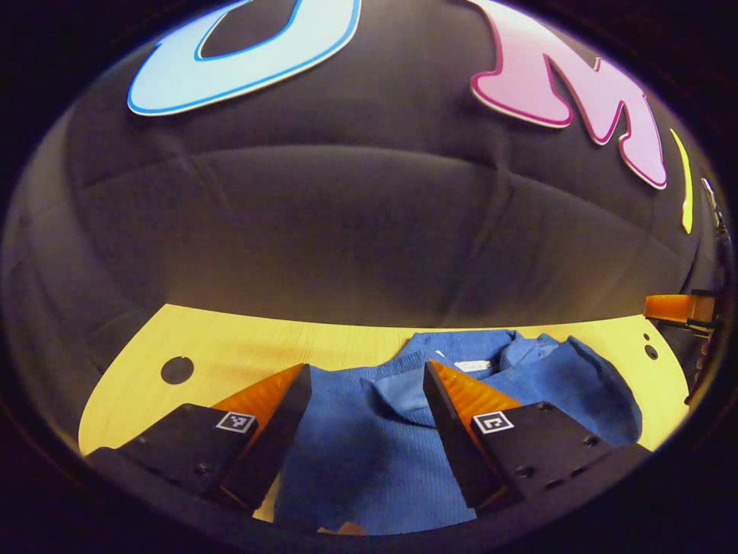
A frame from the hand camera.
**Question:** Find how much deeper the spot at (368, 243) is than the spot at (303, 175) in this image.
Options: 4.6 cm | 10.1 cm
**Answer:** 4.6 cm

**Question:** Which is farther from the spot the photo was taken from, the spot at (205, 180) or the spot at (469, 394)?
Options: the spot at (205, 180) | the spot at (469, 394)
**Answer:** the spot at (205, 180)

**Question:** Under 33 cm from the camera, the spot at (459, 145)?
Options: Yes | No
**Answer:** Yes

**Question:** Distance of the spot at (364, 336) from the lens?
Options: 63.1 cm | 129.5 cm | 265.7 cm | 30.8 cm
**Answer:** 30.8 cm

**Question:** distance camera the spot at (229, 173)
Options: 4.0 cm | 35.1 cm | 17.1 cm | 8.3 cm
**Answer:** 17.1 cm

